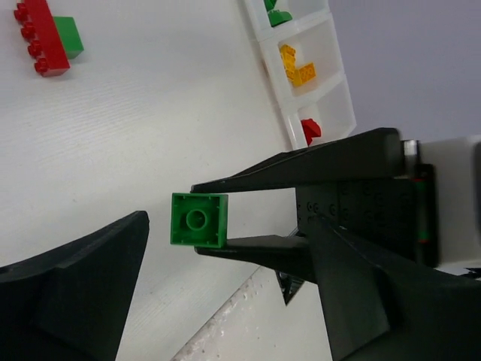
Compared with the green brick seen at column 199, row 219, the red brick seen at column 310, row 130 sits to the right in the photo.
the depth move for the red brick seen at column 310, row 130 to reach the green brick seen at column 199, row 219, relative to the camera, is closer
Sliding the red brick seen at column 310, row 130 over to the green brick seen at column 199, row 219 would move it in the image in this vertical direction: down.
